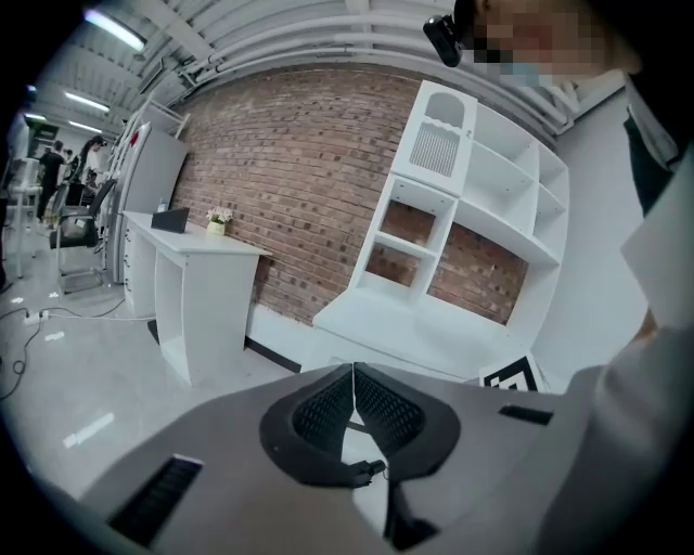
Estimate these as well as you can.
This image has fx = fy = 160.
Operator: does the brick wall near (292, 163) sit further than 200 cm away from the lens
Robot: No.
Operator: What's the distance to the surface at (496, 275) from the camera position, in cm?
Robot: 82 cm.
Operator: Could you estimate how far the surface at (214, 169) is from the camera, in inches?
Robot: 41 in.
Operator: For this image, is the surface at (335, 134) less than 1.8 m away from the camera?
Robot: Yes.
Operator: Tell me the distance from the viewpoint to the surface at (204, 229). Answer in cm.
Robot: 104 cm.
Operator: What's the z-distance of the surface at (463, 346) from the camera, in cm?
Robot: 41 cm.
